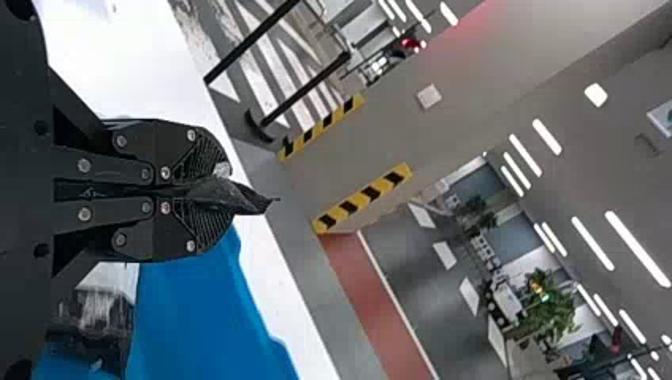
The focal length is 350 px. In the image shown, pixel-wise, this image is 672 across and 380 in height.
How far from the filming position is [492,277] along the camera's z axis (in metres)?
12.021

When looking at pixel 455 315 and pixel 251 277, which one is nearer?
pixel 251 277

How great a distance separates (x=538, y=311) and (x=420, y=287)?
17.118ft

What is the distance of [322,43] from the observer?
8879 millimetres

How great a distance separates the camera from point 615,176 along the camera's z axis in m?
4.367

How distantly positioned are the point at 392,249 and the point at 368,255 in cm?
86.2

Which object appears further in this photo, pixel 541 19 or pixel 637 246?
pixel 637 246

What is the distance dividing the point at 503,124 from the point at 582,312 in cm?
1192.9

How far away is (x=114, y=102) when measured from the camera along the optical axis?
38.8 cm

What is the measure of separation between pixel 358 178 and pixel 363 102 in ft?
1.808

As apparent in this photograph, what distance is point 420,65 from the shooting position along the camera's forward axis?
7.605 ft

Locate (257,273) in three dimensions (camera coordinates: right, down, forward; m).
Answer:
(-0.102, 0.104, 0.420)

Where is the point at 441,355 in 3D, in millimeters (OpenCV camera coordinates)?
(980, 1642, 3357)

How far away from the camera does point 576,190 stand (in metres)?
6.210

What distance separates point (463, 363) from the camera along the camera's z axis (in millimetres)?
3836

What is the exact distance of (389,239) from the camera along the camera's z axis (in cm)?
415.3

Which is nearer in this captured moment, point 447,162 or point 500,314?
point 447,162

